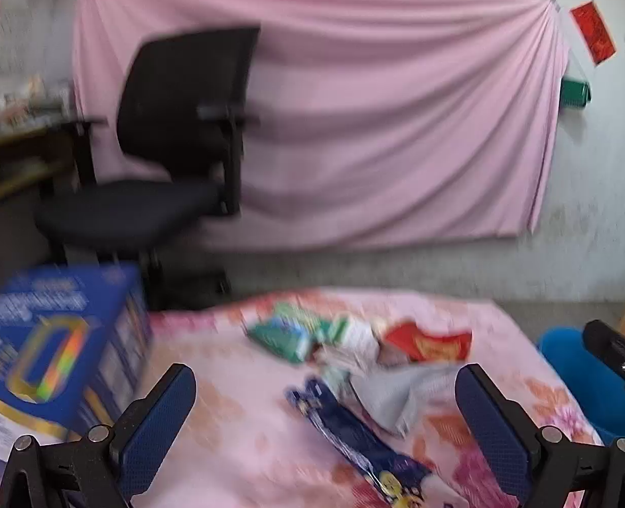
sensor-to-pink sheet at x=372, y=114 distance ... 95 cm
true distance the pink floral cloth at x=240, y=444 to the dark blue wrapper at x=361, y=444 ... 8 cm
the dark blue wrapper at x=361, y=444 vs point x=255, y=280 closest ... the dark blue wrapper at x=361, y=444
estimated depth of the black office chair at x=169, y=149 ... 85 cm
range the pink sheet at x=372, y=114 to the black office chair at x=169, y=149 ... 65 cm
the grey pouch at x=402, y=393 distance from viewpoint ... 21 cm
